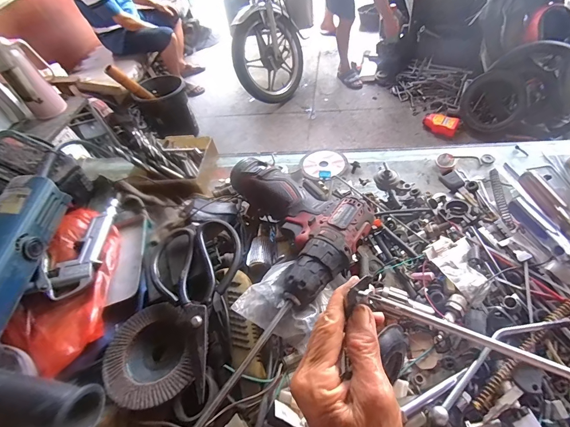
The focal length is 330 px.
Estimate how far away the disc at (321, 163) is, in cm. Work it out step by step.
Endpoints: (300, 169), (348, 161)
True size ≈ 7.7 cm
Size in pixels = sqrt((348 - 300)^2 + (169 - 161)^2) = 49 px
Distance = focal length * true size / size in pixels = 330 * 7.7 / 49 = 51.9 cm
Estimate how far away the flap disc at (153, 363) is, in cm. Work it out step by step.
Endpoints: (150, 305), (150, 409)
True size ≈ 10.1 cm
Size in pixels = 409 - 305 = 104 px
Distance = focal length * true size / size in pixels = 330 * 10.1 / 104 = 32.0 cm
